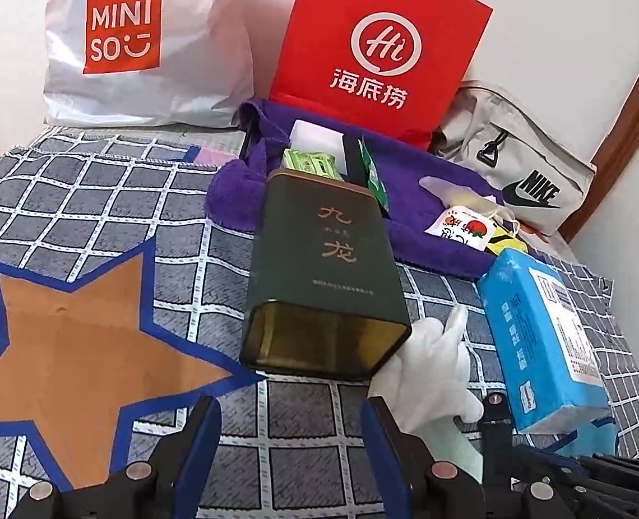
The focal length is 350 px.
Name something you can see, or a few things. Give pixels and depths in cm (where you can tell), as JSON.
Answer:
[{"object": "dark green tin", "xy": [325, 276], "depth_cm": 16.4}, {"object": "white glove", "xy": [437, 370], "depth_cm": 18.8}, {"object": "purple towel", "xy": [408, 194], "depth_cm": 39.7}, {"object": "blue tissue pack", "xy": [543, 332], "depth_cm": 21.8}, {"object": "orange star", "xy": [72, 353], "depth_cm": 14.6}, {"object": "white bag", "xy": [140, 34]}]

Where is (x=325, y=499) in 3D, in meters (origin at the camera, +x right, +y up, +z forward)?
(0.005, -0.116, 0.139)

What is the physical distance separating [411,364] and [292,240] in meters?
0.098

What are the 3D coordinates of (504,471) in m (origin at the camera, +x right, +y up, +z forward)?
(0.120, -0.124, 0.161)

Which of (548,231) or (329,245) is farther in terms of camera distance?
(548,231)

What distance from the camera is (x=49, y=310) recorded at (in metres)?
0.157

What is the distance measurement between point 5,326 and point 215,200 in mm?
170

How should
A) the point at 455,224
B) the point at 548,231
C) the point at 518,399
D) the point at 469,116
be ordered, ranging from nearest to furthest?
the point at 518,399, the point at 455,224, the point at 469,116, the point at 548,231

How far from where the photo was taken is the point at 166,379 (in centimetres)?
15.9

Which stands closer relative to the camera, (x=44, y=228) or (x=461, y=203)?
(x=44, y=228)

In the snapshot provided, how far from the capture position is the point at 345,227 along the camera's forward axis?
0.648 ft

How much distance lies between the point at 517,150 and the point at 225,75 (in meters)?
0.413

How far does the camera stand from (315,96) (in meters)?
0.399

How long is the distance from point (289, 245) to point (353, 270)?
0.113ft

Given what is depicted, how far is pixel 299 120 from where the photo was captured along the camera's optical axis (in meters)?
0.373

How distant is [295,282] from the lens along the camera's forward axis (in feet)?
0.511

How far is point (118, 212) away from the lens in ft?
0.767

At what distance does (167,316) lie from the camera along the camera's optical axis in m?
0.186
